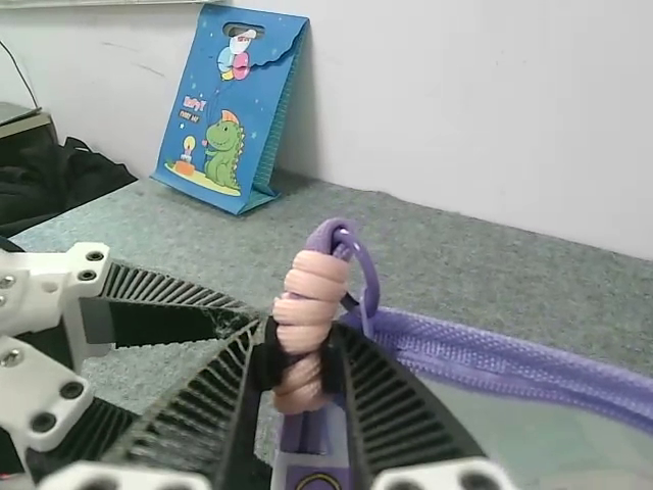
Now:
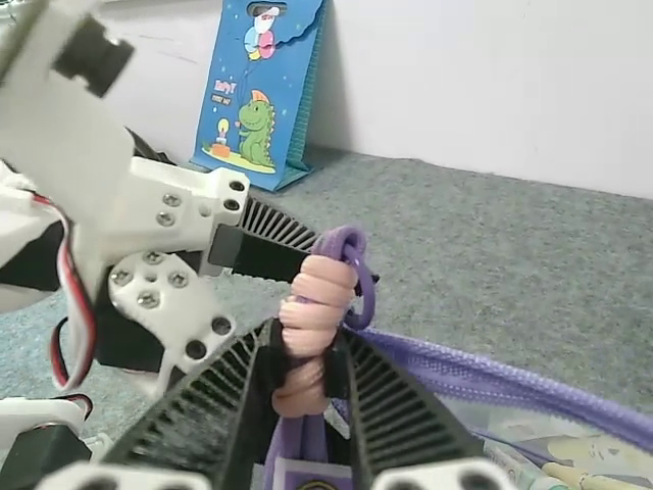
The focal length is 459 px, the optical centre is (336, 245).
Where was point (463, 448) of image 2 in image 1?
on the gripper
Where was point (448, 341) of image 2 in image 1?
hidden
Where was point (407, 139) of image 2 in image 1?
[376, 172]
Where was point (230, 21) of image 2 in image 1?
[204, 39]
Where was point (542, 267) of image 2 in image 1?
[505, 312]
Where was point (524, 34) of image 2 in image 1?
[497, 81]
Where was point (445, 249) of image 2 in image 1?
[410, 287]
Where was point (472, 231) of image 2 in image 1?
[437, 270]
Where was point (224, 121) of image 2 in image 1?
[191, 139]
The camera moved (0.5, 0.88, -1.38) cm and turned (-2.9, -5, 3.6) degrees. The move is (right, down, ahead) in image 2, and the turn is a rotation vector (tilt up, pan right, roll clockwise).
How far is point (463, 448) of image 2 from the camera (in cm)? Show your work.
Same point in image 1: it moves with the camera, so can't triangulate
Depth by eye ≈ 8.1 cm
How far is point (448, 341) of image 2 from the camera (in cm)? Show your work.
Same point in image 1: hidden, so can't triangulate
Depth by eye ≈ 37.2 cm
